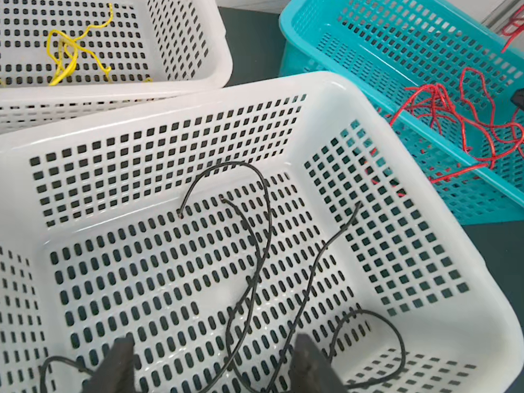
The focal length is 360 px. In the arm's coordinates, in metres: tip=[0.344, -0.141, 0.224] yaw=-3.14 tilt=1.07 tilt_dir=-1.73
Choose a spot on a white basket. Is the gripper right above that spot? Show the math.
White basket: at (71, 263)
Spot straight below the gripper: (133, 390)
Gap right in the image ≈ -0.061 m
Gap up in the image ≈ 0.084 m
Image right, in the arm's axes = (cos(yaw), sin(yaw)) = (cos(-3.14), sin(-3.14)) = (-1.000, -0.002)
Image up, in the arm's axes = (-sin(yaw), cos(yaw)) = (0.002, -1.000)
Move = gap right × image right + gap up × image up = -0.061 × (-1.000, -0.002) + 0.084 × (0.002, -1.000) = (0.061, -0.084) m
Target = tip + move = (0.344, -0.141) + (0.061, -0.084) = (0.405, -0.225) m
Length of the move = √(0.061² + (-0.084)²) = 0.104 m
Lined up (within 0.02 m)? 0.104 ≥ 0.02, so no
